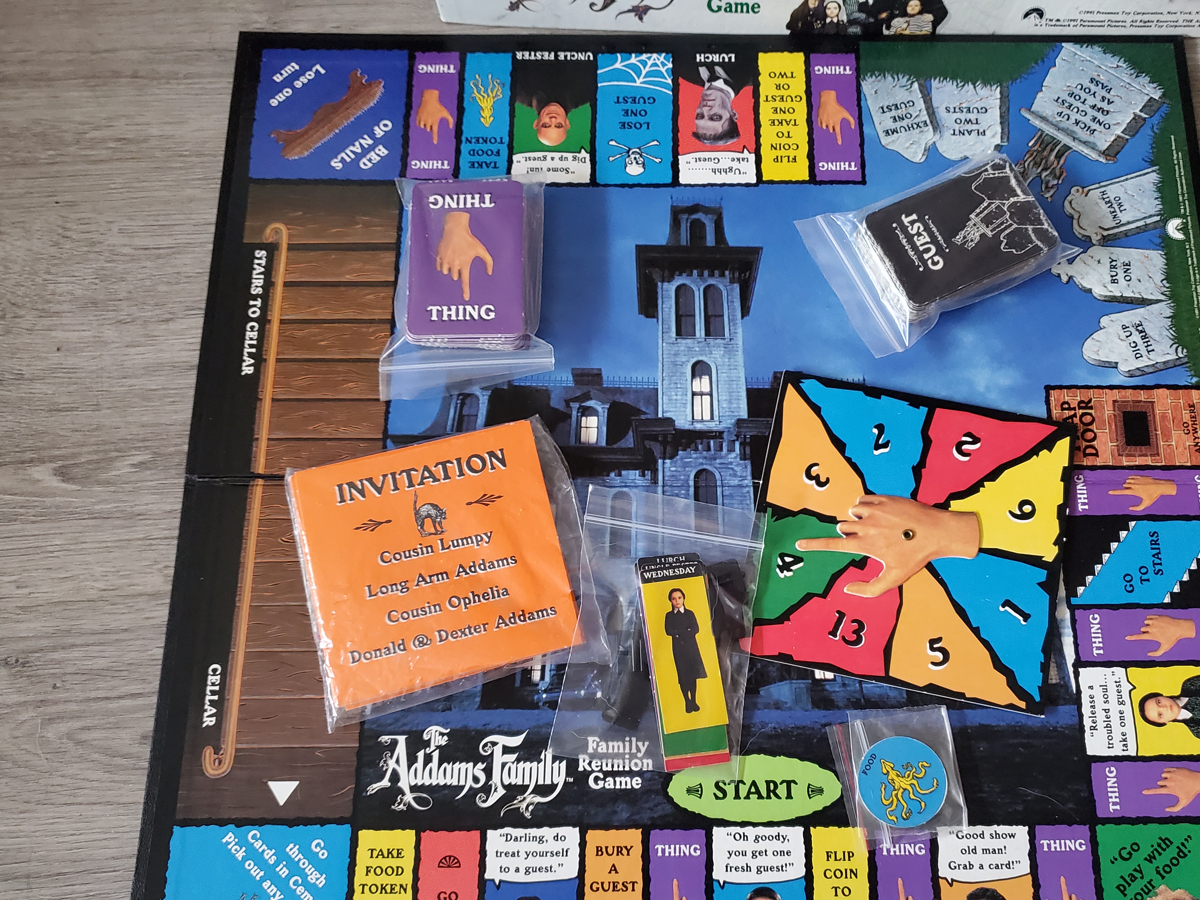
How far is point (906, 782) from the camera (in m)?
0.42
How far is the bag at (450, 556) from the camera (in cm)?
44.4
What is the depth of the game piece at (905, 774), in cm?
42.3
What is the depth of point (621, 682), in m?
0.43
